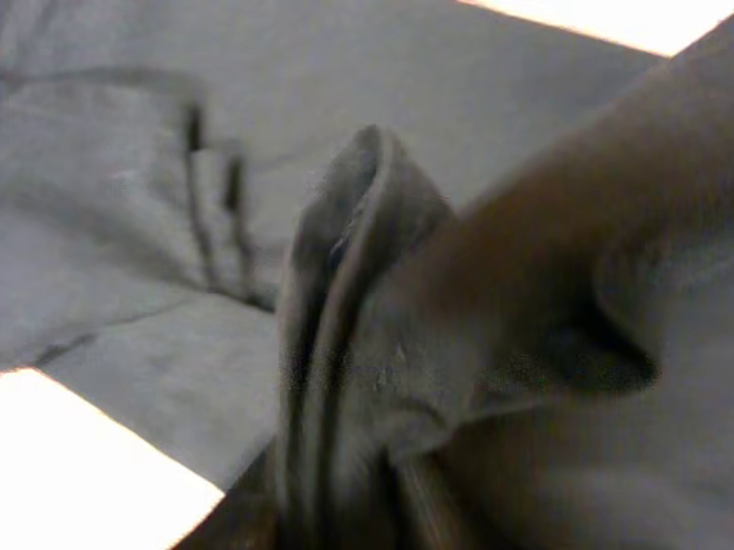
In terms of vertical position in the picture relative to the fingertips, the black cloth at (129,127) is further up.
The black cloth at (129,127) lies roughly 0.166 m from the fingertips.
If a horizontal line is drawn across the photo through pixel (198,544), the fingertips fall above it.
